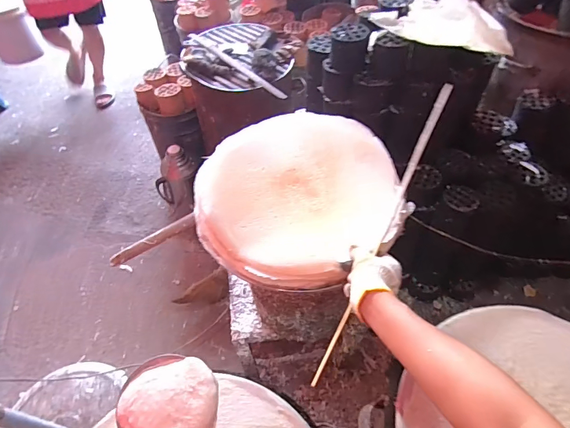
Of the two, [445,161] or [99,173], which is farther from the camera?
[99,173]

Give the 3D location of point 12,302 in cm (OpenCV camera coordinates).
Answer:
(-115.6, 37.5, 164.6)

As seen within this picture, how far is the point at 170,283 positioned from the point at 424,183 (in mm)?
1056

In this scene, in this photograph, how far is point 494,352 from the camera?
56.4 centimetres

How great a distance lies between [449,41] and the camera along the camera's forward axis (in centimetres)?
90.6

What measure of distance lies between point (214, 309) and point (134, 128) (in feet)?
4.55

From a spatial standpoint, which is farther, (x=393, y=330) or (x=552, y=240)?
(x=552, y=240)

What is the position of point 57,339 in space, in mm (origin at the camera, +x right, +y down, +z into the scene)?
(-895, 492, 1523)

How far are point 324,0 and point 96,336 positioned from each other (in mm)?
1988

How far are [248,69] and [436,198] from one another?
73.5 centimetres

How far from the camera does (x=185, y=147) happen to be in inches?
68.27

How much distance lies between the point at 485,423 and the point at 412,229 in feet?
3.63

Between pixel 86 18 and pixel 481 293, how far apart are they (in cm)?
251.0

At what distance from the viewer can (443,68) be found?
3.393 feet

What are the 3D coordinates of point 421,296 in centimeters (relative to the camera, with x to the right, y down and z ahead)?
(53.1, 32.1, 151.0)

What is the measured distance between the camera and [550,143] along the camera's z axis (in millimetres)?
1259

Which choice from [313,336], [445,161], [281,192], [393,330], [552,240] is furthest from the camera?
[552,240]

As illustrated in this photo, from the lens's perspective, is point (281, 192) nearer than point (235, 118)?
Yes

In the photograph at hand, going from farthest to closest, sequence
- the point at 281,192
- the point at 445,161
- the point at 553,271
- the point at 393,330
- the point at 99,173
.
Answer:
the point at 99,173 → the point at 553,271 → the point at 445,161 → the point at 281,192 → the point at 393,330

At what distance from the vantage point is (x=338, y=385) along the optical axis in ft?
4.50

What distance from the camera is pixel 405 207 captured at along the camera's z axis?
0.70 metres

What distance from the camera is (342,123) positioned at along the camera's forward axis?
0.80m

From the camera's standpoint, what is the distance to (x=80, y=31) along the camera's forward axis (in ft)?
7.61
